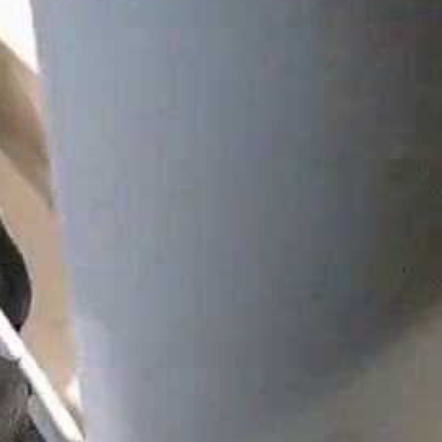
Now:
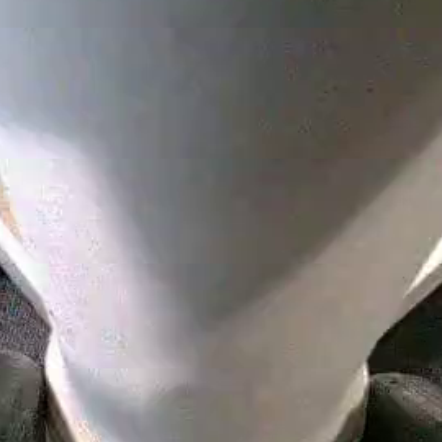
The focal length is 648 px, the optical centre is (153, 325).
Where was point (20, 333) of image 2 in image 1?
out of view
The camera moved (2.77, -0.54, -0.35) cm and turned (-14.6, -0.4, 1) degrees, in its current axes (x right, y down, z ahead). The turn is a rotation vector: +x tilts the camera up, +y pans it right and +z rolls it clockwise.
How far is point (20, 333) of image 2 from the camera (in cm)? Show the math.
Same point in image 1: out of view, so can't triangulate
Depth by eye ≈ 18.5 cm
